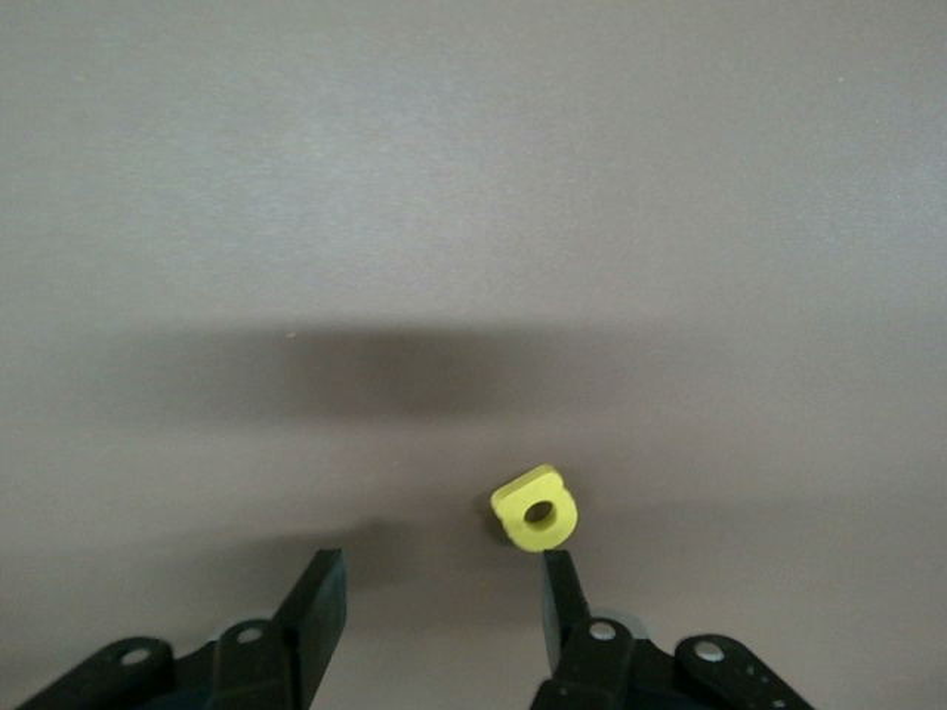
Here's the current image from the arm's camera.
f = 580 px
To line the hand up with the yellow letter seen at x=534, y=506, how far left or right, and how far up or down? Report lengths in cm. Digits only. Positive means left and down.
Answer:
-3.0, -1.0
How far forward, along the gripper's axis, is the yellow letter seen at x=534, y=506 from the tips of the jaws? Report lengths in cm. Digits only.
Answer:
3.3
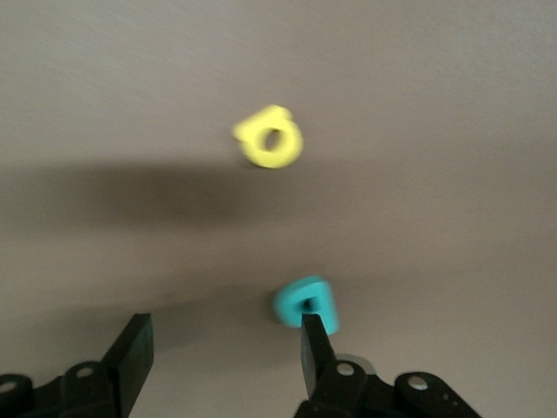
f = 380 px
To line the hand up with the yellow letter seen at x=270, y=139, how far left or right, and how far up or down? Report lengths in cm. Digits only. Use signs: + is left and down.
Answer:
-2.0, -8.3
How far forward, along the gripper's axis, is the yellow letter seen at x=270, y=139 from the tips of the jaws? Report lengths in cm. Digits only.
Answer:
2.6
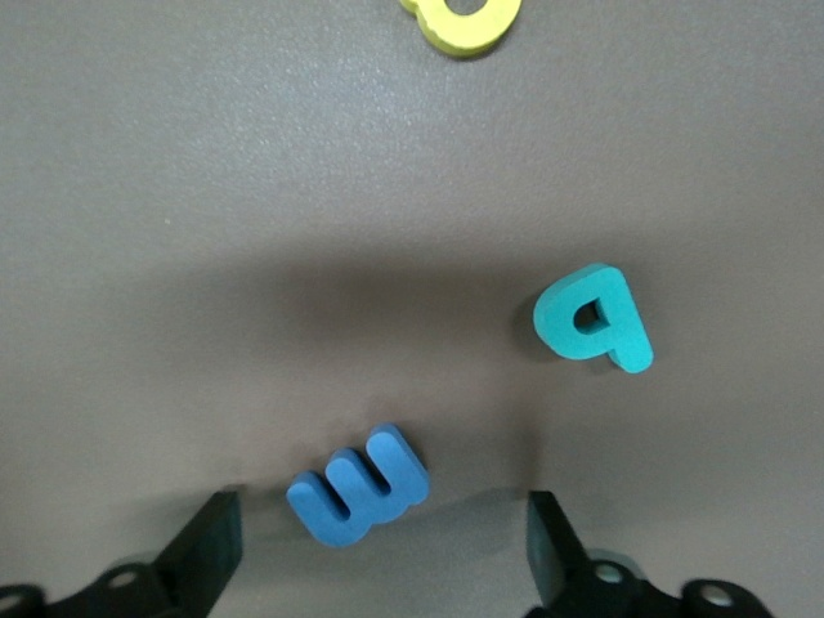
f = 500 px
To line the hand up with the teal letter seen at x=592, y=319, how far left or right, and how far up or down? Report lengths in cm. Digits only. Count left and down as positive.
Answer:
-6.0, -6.3
